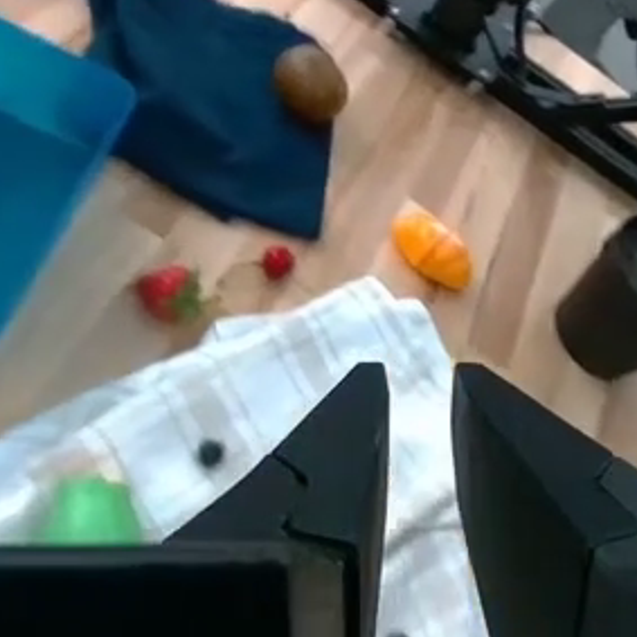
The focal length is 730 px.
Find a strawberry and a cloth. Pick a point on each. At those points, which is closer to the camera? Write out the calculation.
Strawberry: pixel (167, 289), depth ≈ 44.0 cm
Cloth: pixel (212, 140), depth ≈ 52.5 cm
Compare the depths: 44.0 < 52.5
Answer: strawberry
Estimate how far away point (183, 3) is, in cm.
58.9
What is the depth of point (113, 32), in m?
0.527
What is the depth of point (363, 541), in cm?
6.2
